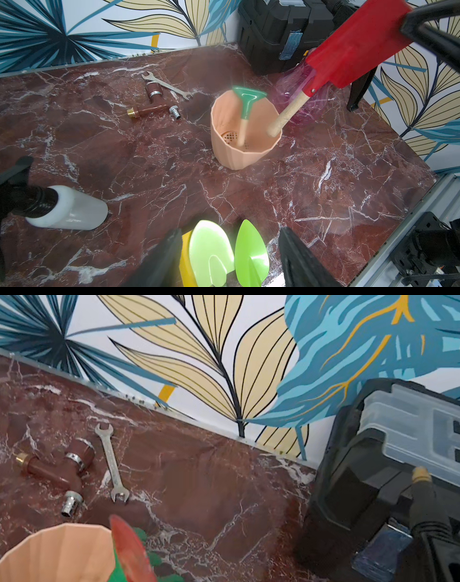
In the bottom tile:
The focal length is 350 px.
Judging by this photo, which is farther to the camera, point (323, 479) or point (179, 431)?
point (179, 431)

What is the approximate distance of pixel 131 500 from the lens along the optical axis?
47.7cm

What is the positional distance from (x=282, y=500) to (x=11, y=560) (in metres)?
0.373

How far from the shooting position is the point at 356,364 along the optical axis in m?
0.528

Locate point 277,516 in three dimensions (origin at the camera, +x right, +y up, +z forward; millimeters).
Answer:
(64, -105, 518)

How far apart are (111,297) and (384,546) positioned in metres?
0.488

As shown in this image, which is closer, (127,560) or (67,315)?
(127,560)

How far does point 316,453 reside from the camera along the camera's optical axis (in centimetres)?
62.5

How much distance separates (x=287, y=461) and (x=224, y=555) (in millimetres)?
202

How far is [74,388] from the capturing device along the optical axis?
0.604 m

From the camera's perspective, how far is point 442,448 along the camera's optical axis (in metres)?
0.390

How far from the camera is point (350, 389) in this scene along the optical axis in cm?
54.9

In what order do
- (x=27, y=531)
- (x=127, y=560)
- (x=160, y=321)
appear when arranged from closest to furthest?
(x=127, y=560), (x=27, y=531), (x=160, y=321)

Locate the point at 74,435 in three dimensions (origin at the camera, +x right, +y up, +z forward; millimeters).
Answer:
(-246, 5, 531)

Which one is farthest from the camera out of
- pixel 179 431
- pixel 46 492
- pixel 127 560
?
pixel 179 431

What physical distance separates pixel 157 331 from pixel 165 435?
0.154 m

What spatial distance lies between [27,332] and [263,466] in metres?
0.485

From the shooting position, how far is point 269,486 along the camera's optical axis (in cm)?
55.5

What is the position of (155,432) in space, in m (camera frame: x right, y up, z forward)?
(-0.125, 0.009, 0.577)

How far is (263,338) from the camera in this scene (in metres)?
0.535

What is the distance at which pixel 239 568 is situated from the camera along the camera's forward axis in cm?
44.8
